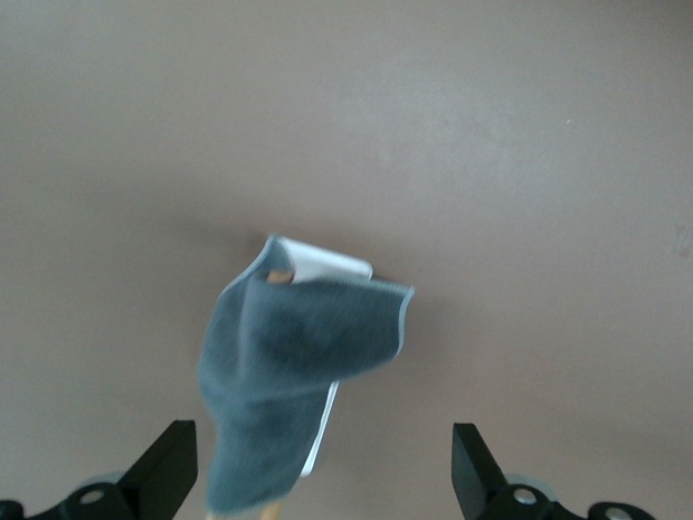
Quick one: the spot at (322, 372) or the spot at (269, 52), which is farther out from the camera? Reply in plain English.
The spot at (269, 52) is farther.
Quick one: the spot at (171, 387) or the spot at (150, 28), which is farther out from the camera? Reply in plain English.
The spot at (171, 387) is farther.
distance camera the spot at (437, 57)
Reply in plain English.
It's 38.2 cm away.
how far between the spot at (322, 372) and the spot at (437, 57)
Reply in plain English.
Roughly 28.6 cm.
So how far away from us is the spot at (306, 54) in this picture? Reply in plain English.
38.6 cm or so.
